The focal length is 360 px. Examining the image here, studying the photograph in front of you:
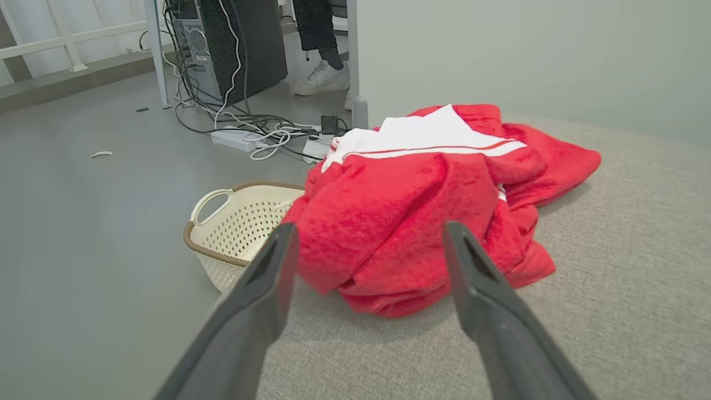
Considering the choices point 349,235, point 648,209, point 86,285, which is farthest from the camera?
point 86,285

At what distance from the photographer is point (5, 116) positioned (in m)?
1.380

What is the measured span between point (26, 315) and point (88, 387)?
22.4cm

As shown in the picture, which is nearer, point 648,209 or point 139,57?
point 648,209

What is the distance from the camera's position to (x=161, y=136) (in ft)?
3.895

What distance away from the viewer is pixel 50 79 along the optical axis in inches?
56.17

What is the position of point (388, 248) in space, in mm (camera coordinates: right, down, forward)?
(16, 24, 183)

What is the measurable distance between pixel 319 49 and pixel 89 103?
956 mm

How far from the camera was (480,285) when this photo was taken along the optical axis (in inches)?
3.16

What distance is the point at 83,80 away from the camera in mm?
1485

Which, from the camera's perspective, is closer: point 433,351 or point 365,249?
point 365,249

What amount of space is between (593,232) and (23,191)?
125.2 cm

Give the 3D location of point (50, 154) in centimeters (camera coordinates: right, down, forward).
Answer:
(-92.9, -13.8, 111.8)

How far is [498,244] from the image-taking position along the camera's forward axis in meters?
0.205

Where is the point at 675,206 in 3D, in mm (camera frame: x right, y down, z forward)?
(266, 6, 282)

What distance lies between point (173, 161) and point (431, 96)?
744 mm

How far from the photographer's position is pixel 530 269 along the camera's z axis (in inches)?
8.99

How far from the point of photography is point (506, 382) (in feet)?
0.217

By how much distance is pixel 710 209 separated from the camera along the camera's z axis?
275 mm

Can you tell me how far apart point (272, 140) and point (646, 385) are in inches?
42.09

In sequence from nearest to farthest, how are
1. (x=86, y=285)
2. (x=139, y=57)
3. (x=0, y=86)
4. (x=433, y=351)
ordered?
(x=433, y=351) < (x=86, y=285) < (x=0, y=86) < (x=139, y=57)

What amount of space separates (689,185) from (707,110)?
391 millimetres

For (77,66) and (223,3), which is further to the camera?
(77,66)
